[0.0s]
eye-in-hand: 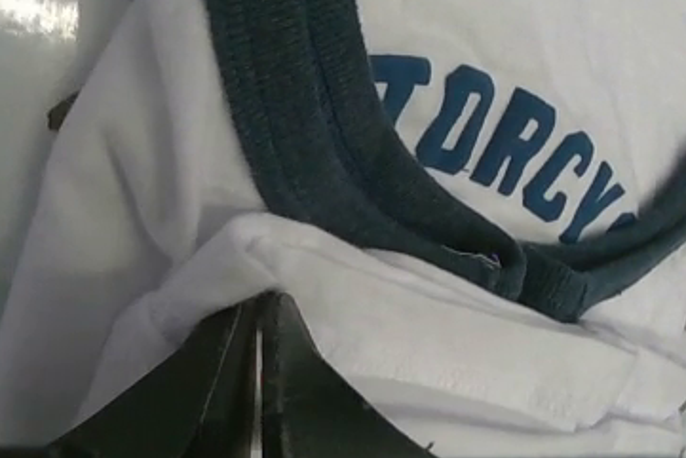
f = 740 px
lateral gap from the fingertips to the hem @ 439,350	right: 1.6 inches
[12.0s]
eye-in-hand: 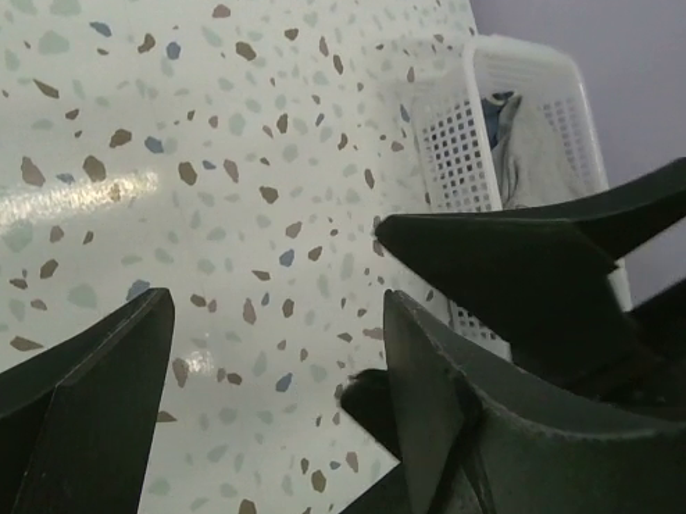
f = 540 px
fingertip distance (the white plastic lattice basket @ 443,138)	17.6 inches
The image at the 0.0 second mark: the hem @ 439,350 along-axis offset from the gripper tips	0.3 inches
